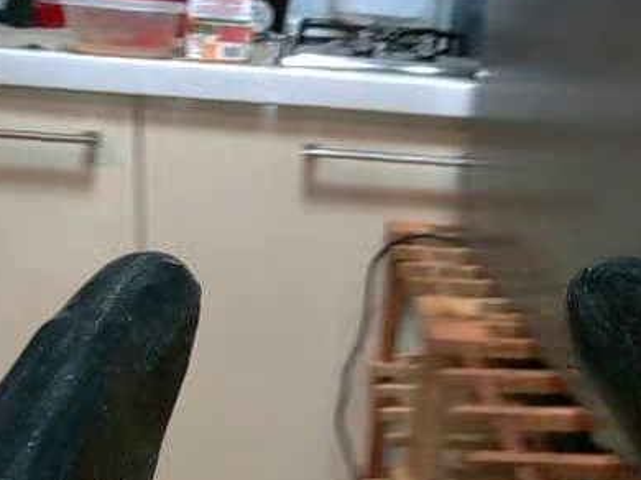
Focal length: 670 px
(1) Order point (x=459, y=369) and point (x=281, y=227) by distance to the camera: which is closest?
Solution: point (x=459, y=369)
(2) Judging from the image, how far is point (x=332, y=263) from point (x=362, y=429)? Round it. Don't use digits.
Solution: twenty-three centimetres
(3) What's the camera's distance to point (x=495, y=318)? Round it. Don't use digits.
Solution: fifty-three centimetres
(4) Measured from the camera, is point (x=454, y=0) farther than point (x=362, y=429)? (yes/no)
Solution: yes
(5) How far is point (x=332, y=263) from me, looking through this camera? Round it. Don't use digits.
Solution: seventy-eight centimetres
